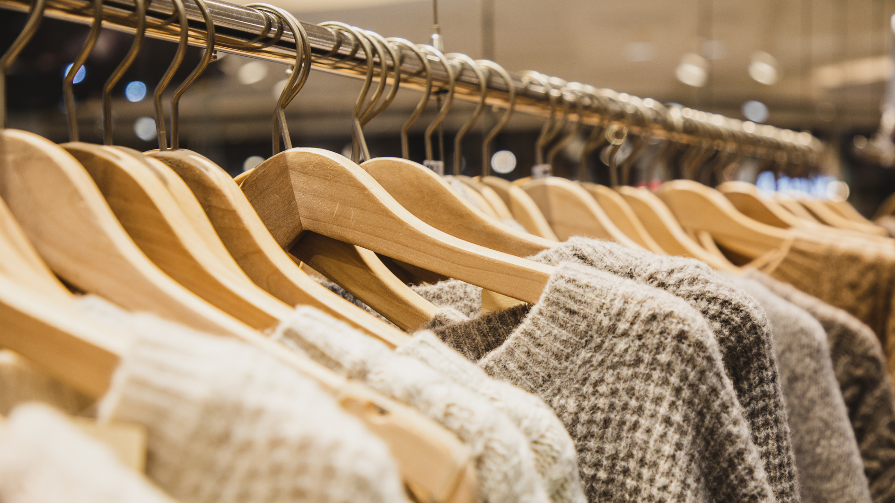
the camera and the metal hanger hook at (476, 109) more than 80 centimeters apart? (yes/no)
Yes.
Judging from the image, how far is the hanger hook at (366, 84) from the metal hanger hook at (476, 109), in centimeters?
20
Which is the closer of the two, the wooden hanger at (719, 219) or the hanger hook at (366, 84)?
hanger hook
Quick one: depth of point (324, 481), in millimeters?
460
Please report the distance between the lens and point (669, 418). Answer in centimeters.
64
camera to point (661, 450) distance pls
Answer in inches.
25
